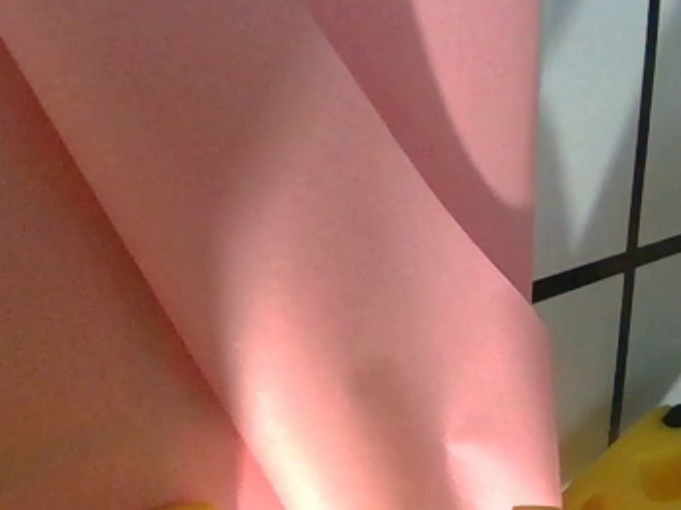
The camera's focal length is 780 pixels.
the point at (601, 430) distance from lens = 153 mm
more distant of the point at (674, 112) / the point at (358, 51) = The point at (674, 112)
camera-to-point at (642, 152) distance = 142 mm
the point at (69, 299) or the point at (660, 303) farther away = The point at (660, 303)
direct distance the point at (601, 430)–the point at (660, 303) = 29 mm
